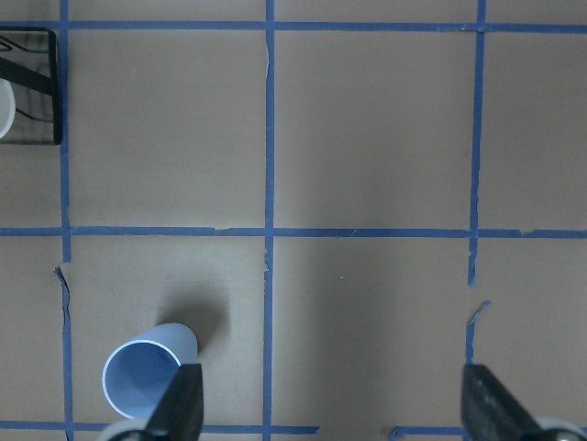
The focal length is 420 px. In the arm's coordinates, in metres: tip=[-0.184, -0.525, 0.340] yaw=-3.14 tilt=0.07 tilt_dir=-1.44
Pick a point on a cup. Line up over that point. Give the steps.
Cup: at (139, 371)
Going straight down, the gripper lands at: (309, 258)
Gap right in the image ~ -0.187 m
Gap up in the image ~ -0.117 m
Image right, in the arm's axes = (cos(yaw), sin(yaw)) = (cos(-3.14), sin(-3.14)) = (-1.000, -0.002)
Image up, in the arm's axes = (-sin(yaw), cos(yaw)) = (0.002, -1.000)
Move = gap right * image right + gap up * image up = -0.187 * (-1.000, -0.002) + (-0.117) * (0.002, -1.000) = (0.187, 0.117) m
New position = tip + move = (-0.184, -0.525) + (0.187, 0.117) = (0.003, -0.408) m
Length of the move = sqrt(0.187**2 + 0.117**2) = 0.221 m
Already lined up (within 0.02 m)? 0.221 >= 0.02, so no
